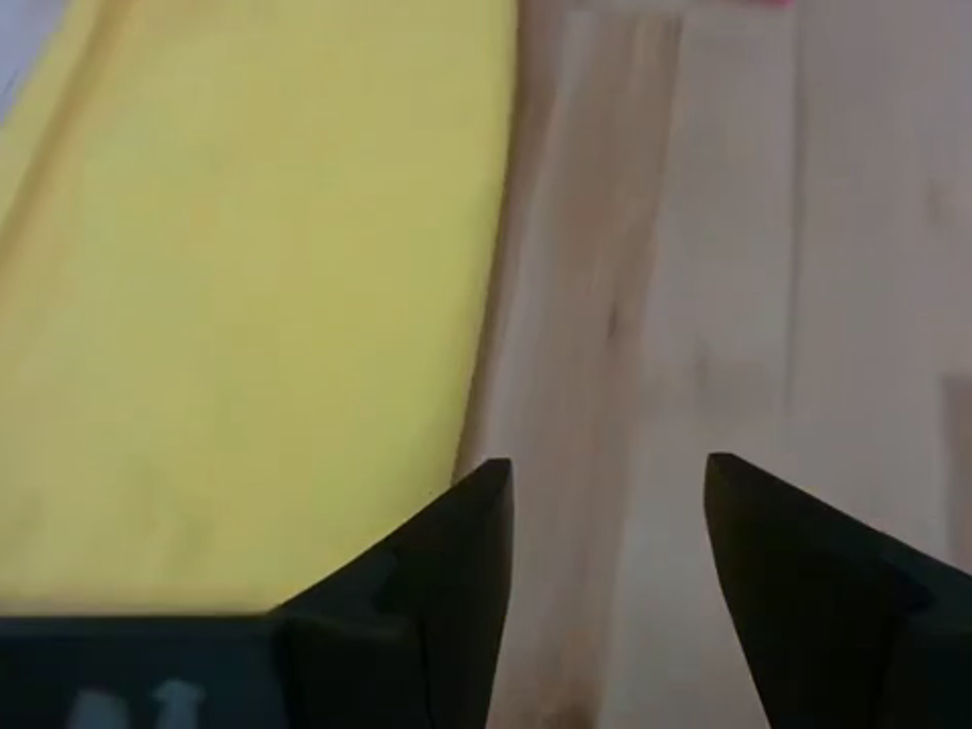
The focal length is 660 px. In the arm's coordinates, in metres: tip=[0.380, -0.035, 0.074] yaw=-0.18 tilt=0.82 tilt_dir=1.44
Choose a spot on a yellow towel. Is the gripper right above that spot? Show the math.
Yellow towel: pixel (189, 306)
Where the gripper would land: (599, 571)
Gap right in the picture ≈ -0.137 m
Gap up in the picture ≈ 0.090 m
Picture right, in the arm's axes = (cos(yaw), sin(yaw)) = (cos(-0.18), sin(-0.18)) = (0.984, -0.179)
Picture up, in the arm's axes = (-sin(yaw), cos(yaw)) = (0.179, 0.984)
Move = gap right × picture right + gap up × picture up = -0.137 × (0.984, -0.179) + 0.090 × (0.179, 0.984) = (-0.119, 0.113) m
New position = tip + move = (0.380, -0.035) + (-0.119, 0.113) = (0.261, 0.078) m
Length of the move = √((-0.119)² + 0.113²) = 0.164 m
Lined up (within 0.02 m)? 0.164 ≥ 0.02, so no
